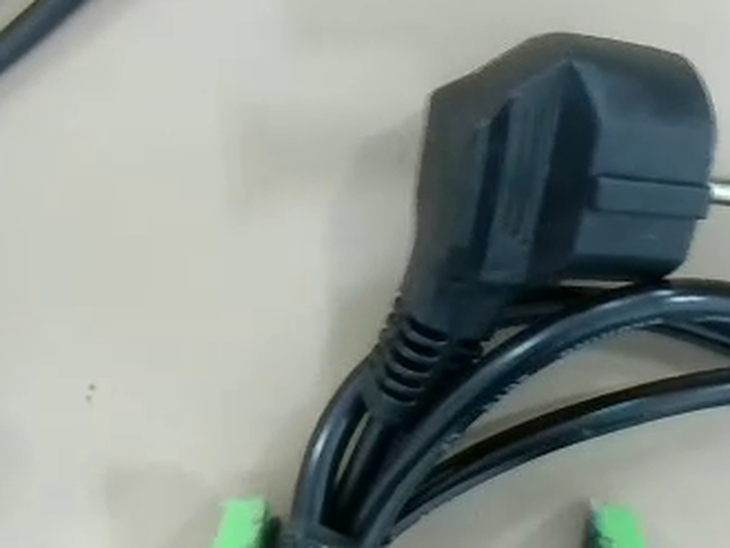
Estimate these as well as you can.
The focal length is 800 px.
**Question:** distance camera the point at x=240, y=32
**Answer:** 140 millimetres

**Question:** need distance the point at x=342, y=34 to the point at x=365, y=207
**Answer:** 31 millimetres

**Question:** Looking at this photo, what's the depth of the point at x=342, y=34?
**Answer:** 139 millimetres

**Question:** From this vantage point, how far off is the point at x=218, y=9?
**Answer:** 140 millimetres

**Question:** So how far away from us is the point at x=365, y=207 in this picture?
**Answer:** 144 millimetres

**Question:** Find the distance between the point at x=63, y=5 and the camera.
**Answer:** 136 millimetres

